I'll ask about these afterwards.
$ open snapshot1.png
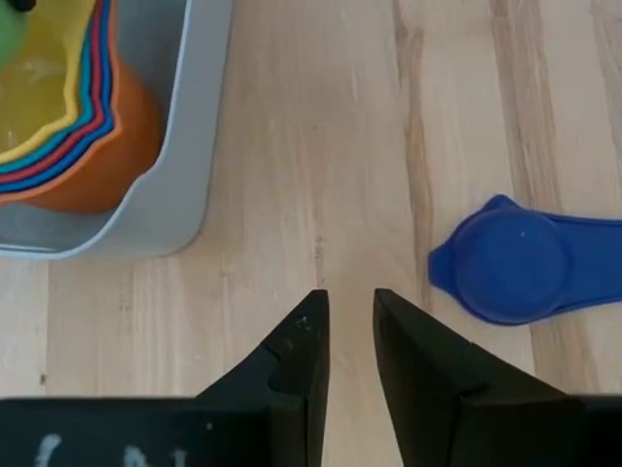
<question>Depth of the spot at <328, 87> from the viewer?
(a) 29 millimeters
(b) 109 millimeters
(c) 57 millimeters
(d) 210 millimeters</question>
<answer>d</answer>
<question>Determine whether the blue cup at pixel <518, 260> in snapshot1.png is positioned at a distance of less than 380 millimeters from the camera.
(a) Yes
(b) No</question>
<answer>a</answer>
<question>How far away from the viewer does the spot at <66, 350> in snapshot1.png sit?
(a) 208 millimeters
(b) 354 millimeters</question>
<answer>a</answer>
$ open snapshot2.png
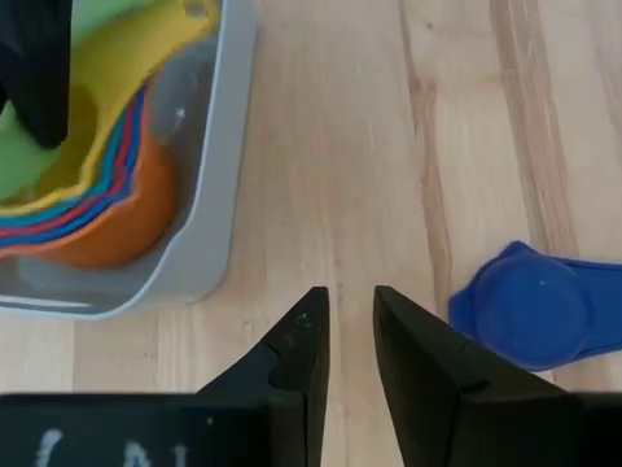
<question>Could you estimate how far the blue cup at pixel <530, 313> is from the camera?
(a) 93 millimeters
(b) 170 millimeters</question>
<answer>b</answer>
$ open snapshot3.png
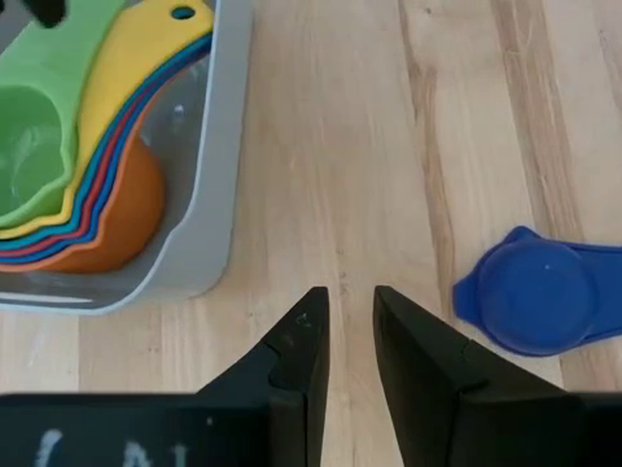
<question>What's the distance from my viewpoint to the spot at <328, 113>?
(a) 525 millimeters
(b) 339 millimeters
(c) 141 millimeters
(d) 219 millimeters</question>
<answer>d</answer>
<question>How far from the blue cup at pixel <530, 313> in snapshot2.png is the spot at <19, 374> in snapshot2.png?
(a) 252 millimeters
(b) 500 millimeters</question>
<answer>a</answer>
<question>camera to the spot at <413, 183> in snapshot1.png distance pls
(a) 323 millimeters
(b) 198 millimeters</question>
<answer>b</answer>
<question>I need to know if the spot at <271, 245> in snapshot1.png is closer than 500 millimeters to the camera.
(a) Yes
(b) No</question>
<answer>a</answer>
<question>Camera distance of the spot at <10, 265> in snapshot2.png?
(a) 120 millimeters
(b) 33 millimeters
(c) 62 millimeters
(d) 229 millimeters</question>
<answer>d</answer>
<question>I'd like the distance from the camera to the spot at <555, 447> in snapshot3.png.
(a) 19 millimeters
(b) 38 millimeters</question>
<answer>b</answer>
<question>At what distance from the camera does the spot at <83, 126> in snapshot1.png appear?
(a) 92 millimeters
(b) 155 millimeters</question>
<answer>b</answer>
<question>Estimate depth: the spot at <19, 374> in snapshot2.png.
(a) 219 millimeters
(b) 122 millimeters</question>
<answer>a</answer>
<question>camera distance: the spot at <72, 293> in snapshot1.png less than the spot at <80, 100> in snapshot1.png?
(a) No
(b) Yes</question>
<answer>a</answer>
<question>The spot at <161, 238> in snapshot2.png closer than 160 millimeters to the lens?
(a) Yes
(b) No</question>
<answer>b</answer>
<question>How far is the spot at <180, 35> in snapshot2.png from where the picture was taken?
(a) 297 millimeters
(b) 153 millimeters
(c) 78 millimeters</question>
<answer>b</answer>
